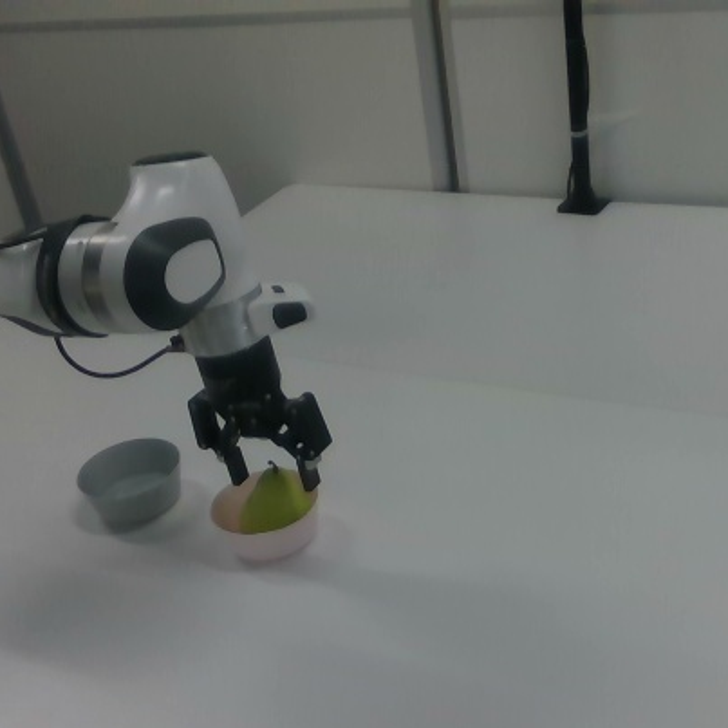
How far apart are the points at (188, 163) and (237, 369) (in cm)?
19.6
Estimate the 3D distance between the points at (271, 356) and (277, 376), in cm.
2.1
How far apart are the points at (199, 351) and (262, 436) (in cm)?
11.7
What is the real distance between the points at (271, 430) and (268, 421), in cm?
1.1
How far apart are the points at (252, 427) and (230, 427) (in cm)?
2.3
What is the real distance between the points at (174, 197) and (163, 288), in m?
0.09
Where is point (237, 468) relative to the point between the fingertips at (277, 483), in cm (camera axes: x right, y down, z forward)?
-4.3, -1.5, 1.1
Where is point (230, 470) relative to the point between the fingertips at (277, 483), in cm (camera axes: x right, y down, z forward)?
-5.0, -1.3, 0.6
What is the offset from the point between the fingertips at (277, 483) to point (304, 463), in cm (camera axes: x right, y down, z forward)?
3.3, -2.2, -4.4
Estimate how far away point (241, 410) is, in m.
1.09
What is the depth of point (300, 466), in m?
1.09
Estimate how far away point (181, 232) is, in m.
0.92
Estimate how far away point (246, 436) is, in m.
1.10
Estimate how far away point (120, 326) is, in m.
0.93
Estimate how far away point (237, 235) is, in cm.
99.7
